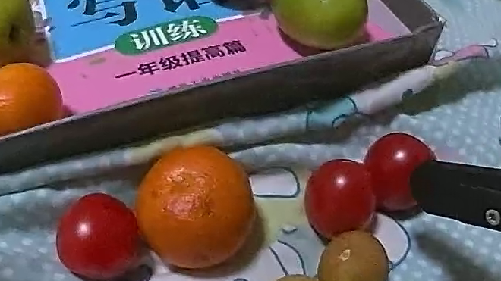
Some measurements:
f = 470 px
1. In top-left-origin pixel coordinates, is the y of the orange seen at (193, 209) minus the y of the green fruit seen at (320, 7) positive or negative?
positive
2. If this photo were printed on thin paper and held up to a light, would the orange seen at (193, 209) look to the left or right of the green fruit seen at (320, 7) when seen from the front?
left
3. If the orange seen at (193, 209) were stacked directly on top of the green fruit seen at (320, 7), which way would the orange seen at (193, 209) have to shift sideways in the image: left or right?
right
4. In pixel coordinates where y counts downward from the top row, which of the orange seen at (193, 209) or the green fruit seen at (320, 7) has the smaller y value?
the green fruit
